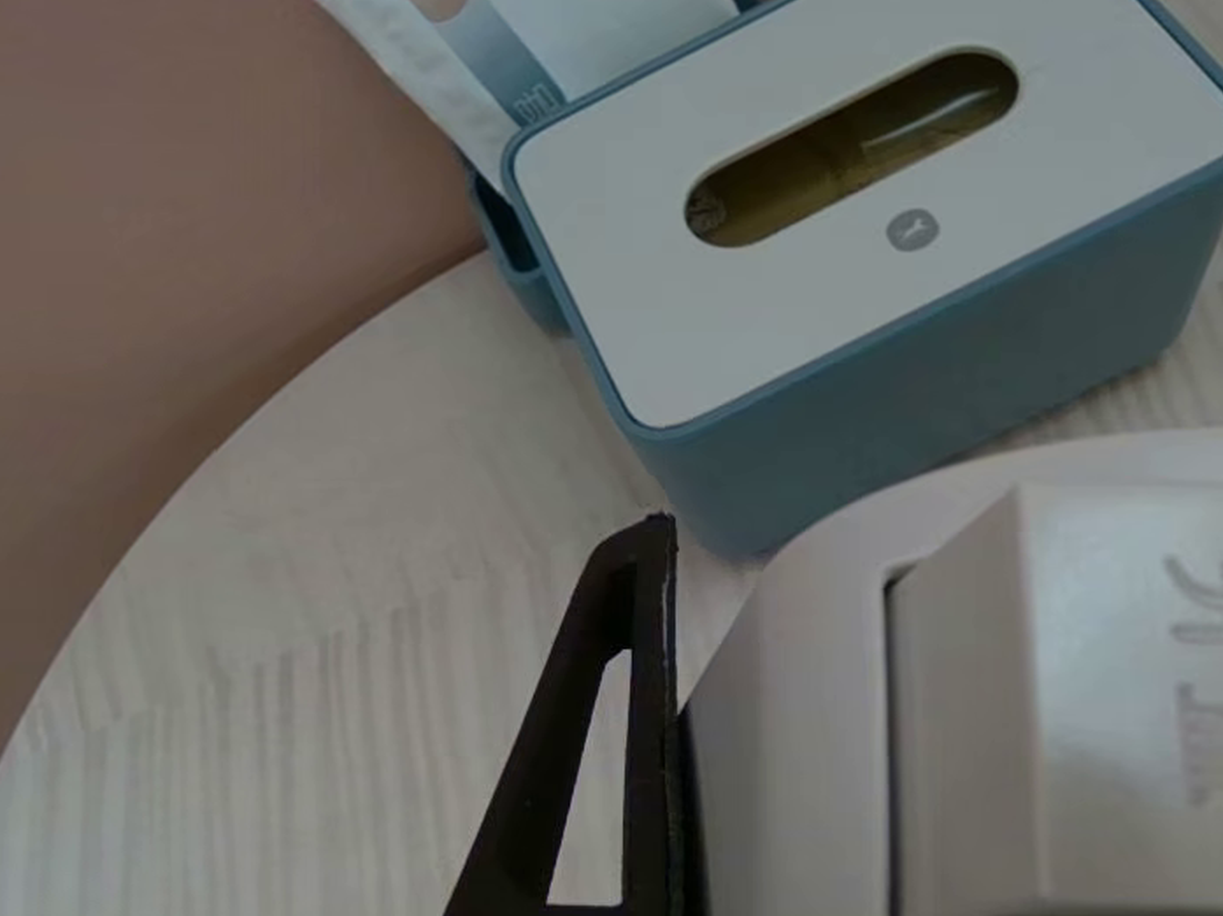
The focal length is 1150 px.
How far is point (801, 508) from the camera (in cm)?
34.8
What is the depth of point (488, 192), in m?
0.396
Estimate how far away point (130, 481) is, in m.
0.500
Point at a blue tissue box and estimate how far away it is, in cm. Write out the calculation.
Location: (876, 251)
Endpoints: (583, 350), (1196, 42)
Size in pixels = √((1196 - 583)² + (350 - 42)²) = 686 px
Physical size ≈ 17.3 cm
Distance from the camera = focal length × physical size / size in pixels = 1150 × 17.3 / 686 = 29.0 cm
